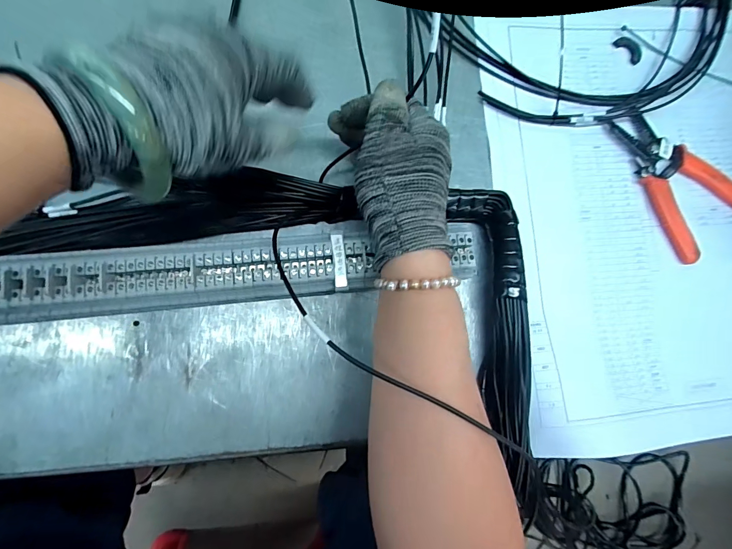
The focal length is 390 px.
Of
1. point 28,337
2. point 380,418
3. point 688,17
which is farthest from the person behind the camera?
point 688,17

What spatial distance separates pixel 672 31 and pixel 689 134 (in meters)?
0.11

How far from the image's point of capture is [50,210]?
0.958 ft

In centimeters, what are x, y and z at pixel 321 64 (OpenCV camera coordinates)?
(-4.0, -18.8, 34.7)

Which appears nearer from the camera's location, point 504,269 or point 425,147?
point 425,147

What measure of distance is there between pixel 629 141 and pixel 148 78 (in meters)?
0.40

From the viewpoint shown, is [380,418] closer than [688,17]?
Yes

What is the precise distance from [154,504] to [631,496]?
917 millimetres

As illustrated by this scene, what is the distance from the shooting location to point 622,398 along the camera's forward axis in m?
0.34

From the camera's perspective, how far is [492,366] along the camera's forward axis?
31.6cm

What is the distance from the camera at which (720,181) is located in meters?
0.37

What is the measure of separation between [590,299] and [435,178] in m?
0.22

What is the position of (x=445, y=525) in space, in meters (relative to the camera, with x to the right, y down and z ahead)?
(0.043, 0.136, 0.210)

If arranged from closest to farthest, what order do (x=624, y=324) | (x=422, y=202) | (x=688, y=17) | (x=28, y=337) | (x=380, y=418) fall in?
(x=422, y=202), (x=380, y=418), (x=28, y=337), (x=624, y=324), (x=688, y=17)

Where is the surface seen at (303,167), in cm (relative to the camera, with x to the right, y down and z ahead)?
(-5.4, -9.2, 33.2)

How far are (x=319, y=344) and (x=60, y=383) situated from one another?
0.638 feet

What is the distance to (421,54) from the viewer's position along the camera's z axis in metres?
0.34

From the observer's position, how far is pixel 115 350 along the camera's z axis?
29.7 cm

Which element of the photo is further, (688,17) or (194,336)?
(688,17)

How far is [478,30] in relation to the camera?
37.5 cm

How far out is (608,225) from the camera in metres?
0.36

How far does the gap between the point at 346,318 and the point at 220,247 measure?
0.11m

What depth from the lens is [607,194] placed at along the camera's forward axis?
1.199ft
